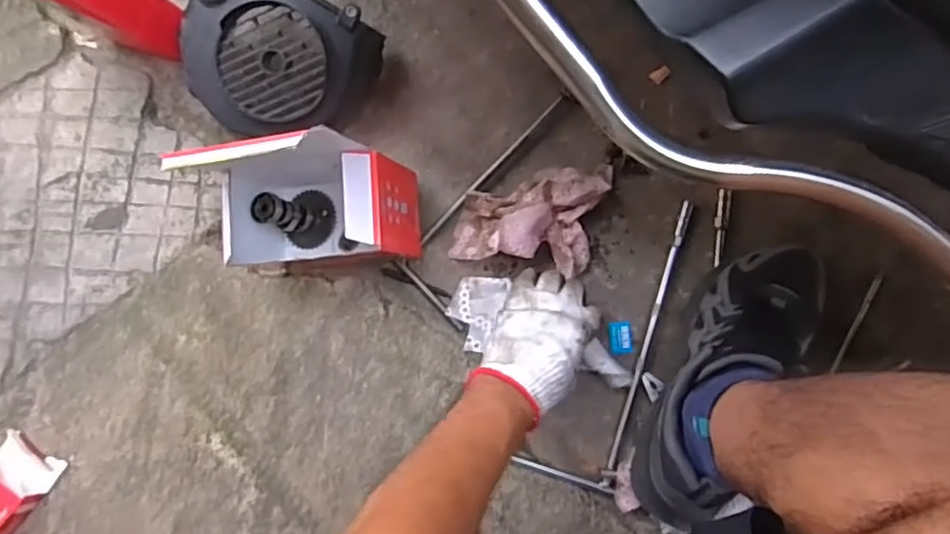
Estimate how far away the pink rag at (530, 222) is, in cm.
64.7
